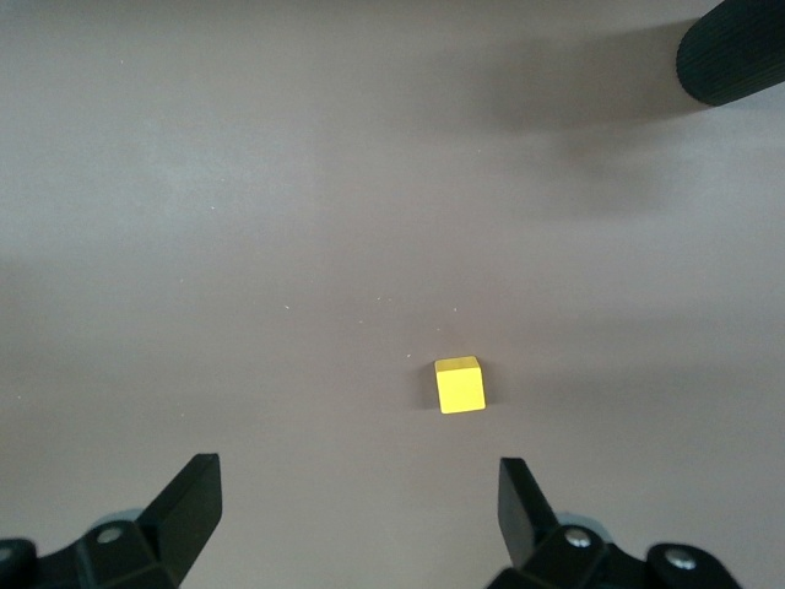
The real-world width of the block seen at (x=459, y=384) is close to 5.3 centimeters.
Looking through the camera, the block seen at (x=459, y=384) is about 52.4 centimeters away.
